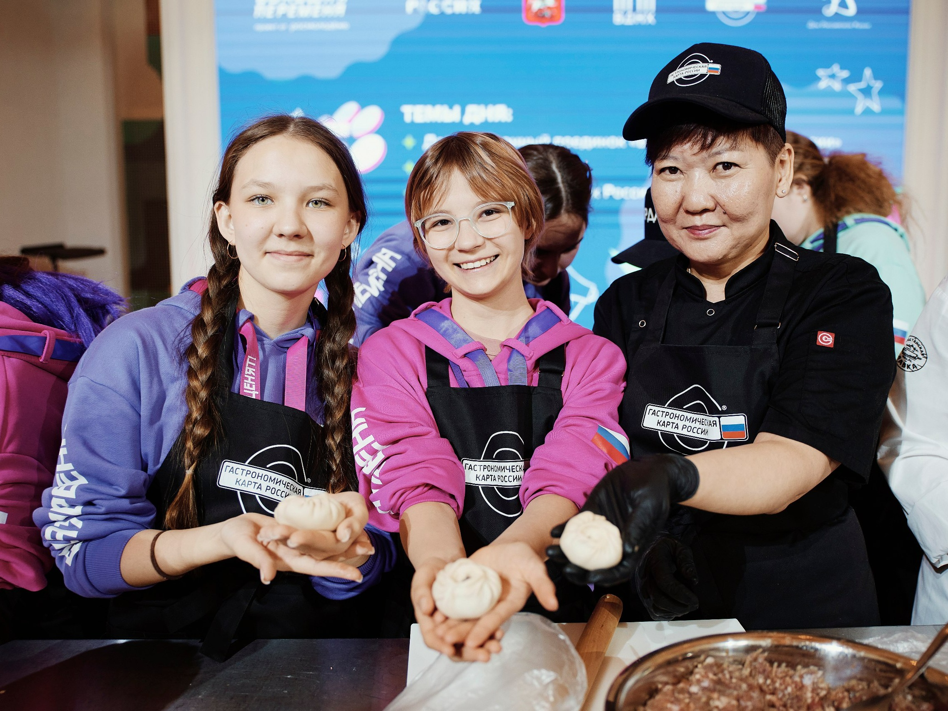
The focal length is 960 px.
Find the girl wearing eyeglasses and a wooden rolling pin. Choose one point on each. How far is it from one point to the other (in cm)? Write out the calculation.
Girl wearing eyeglasses: at (482, 398), depth ≈ 129.3 cm
Wooden rolling pin: at (598, 636), depth ≈ 112.6 cm
Difference across the image ≈ 30.5 cm
Depth difference = 129.3 − 112.6 = 16.7 cm
Distance = √(difference across the image² + depth difference²) = √(30.5² + 16.7²) = 34.8 cm
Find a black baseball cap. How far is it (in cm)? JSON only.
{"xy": [711, 89], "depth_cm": 127.3}
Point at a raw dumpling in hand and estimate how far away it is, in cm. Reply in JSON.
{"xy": [310, 512], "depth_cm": 108.0}
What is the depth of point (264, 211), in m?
1.33
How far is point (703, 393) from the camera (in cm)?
129.2
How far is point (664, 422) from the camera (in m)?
1.30
